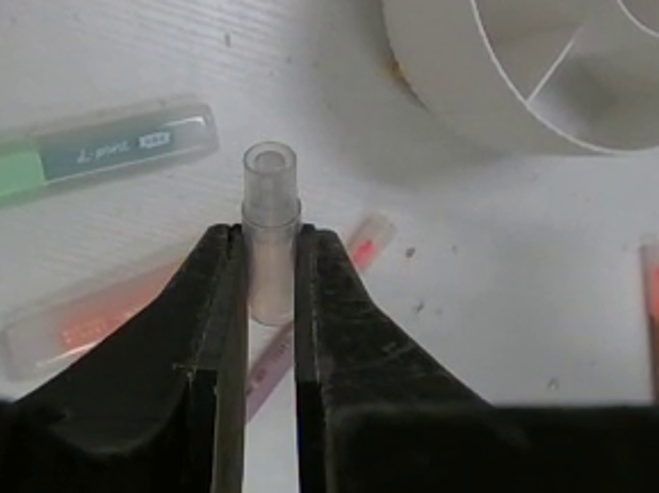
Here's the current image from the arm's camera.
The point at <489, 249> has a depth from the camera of 441 millimetres.
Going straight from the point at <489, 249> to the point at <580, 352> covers 78 millimetres.
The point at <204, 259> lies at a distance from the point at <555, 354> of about 363 millimetres.
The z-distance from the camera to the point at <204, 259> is 127 millimetres.
